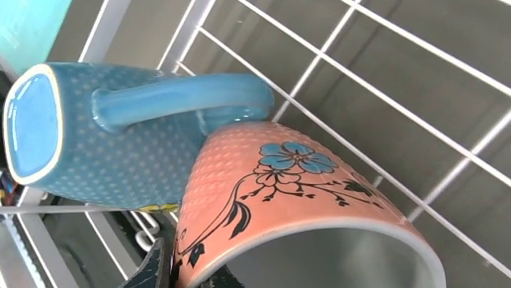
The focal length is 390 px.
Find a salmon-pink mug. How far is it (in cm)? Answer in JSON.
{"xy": [340, 246], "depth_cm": 16.1}
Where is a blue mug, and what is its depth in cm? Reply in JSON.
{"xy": [112, 137], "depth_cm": 15.3}
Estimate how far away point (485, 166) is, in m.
0.175
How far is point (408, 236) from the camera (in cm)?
10.0
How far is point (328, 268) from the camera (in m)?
0.162
